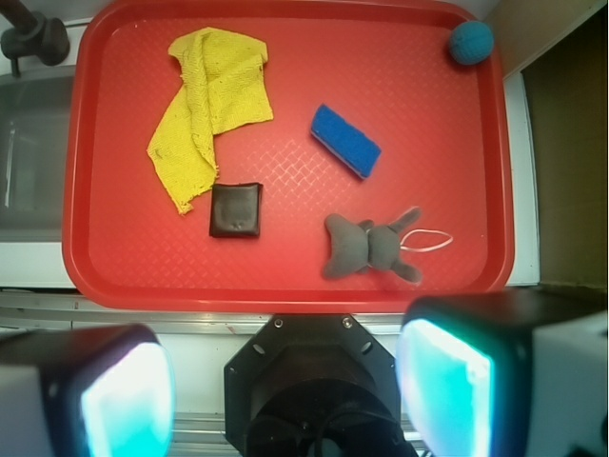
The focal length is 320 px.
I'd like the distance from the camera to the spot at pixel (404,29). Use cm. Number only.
30.7
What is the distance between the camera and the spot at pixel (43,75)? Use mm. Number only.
300
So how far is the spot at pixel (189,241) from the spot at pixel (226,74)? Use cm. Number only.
15.4
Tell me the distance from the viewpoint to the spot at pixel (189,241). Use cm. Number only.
29.0
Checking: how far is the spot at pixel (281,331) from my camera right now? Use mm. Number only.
281
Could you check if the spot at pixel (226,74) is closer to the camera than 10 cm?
No
